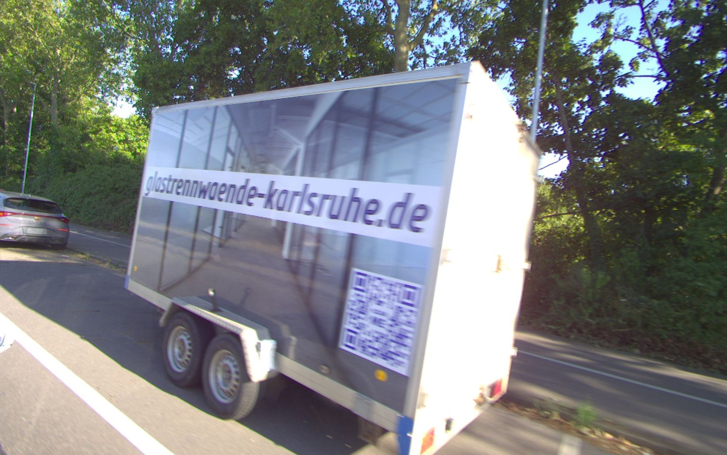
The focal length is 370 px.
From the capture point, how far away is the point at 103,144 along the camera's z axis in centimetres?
2750

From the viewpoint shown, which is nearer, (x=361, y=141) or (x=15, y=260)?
(x=361, y=141)

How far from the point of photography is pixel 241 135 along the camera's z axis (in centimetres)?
335

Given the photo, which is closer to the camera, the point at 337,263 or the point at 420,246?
the point at 420,246

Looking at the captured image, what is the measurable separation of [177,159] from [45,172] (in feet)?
90.4

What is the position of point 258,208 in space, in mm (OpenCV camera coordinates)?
(-898, -237, 3154)

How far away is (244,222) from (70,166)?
27.1 m

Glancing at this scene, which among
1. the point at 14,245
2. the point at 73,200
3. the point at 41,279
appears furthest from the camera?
the point at 73,200

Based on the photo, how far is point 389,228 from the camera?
7.77ft

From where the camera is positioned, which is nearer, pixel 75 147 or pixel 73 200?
pixel 73 200

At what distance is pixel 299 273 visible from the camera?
2.79m

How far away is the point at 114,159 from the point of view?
82.0 ft

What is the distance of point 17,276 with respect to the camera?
683cm

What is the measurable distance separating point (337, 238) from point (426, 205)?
0.69 meters

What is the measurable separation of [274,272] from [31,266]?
809cm

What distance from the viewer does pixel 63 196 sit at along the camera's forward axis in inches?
831

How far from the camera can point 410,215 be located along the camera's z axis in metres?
2.31

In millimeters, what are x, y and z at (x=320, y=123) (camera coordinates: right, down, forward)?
(-335, -822, 2785)

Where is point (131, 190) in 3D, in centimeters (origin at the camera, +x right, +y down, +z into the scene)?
(-1175, -229, 1876)

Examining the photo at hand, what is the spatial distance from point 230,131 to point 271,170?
0.77m

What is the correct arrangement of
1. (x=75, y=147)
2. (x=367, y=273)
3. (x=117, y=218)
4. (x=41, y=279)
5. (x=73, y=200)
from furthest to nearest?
(x=75, y=147) → (x=73, y=200) → (x=117, y=218) → (x=41, y=279) → (x=367, y=273)

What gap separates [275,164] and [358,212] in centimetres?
97

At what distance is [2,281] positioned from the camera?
6.27 metres
